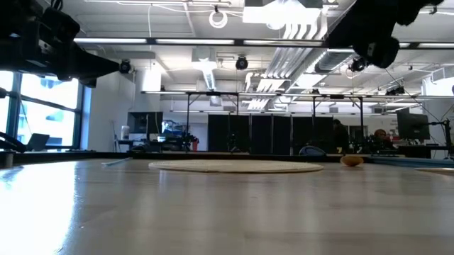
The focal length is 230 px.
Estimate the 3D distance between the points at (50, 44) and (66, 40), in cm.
4.2
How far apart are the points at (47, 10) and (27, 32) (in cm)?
9.7
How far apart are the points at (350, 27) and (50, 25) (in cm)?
45.2
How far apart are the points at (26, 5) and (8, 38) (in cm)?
6.7
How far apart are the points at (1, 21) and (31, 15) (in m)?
0.046
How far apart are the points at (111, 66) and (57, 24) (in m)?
0.102
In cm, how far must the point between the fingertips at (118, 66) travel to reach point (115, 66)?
0.5
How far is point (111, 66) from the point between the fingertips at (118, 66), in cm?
1.2
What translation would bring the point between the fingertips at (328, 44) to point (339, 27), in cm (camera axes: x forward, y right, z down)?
-0.7, 1.1, -1.8
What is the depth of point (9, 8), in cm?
37.9
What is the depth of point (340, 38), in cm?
27.9
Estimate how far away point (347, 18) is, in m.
0.279
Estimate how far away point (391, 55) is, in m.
0.323
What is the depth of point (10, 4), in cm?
38.0
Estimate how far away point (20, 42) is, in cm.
31.3
